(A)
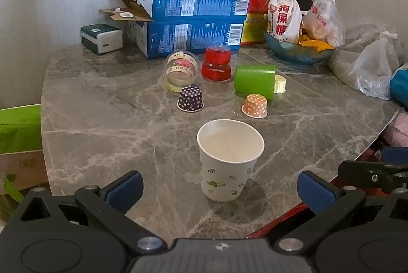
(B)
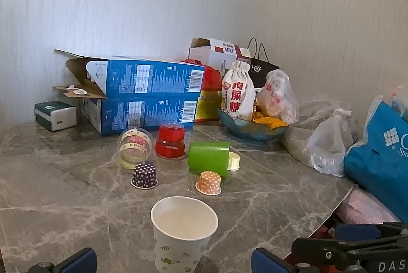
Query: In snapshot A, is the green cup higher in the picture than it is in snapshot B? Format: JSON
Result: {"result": "yes"}
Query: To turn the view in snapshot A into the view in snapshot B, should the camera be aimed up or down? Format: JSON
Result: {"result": "up"}
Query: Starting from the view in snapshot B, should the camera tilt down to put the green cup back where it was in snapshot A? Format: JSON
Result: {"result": "yes"}
